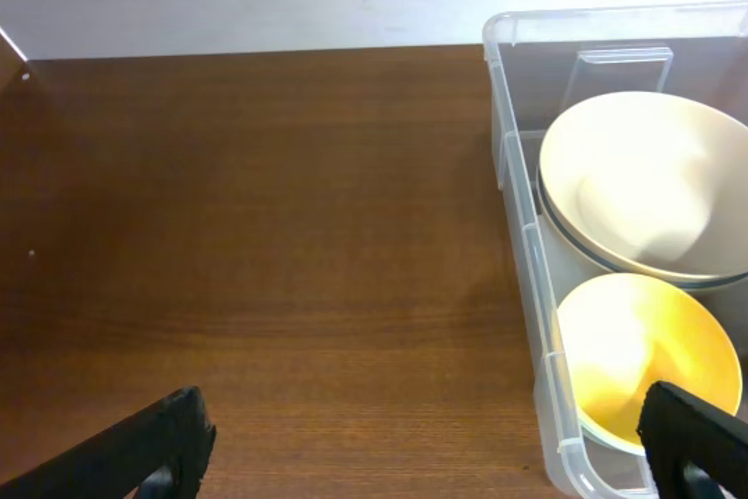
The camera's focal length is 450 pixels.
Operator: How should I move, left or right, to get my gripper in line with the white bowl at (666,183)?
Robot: right
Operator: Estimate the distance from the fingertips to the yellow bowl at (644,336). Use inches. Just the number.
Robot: 11.8
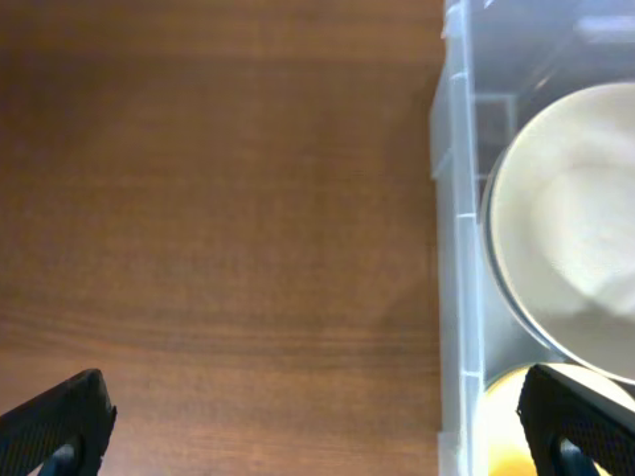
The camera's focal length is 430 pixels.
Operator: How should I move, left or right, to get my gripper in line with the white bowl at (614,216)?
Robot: right
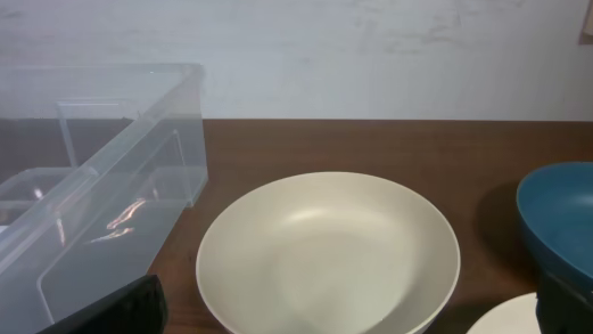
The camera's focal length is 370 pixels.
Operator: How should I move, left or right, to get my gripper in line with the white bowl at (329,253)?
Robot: left
